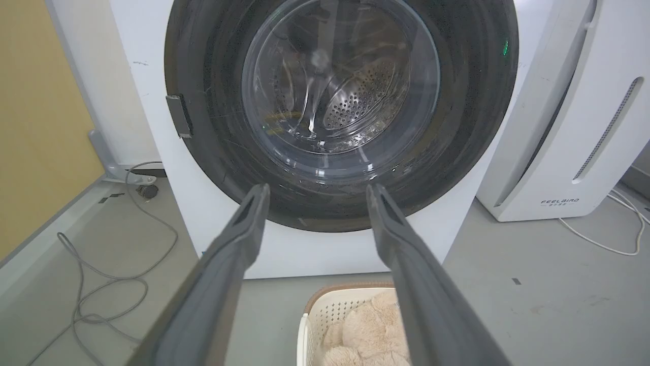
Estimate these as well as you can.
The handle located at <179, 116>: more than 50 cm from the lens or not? no
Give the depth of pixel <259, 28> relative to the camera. 34.0 cm
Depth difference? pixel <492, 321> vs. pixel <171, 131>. 17.4 cm
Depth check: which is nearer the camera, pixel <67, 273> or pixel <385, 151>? pixel <385, 151>
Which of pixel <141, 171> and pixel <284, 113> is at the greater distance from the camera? pixel <141, 171>
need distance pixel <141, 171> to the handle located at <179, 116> 85.2 cm
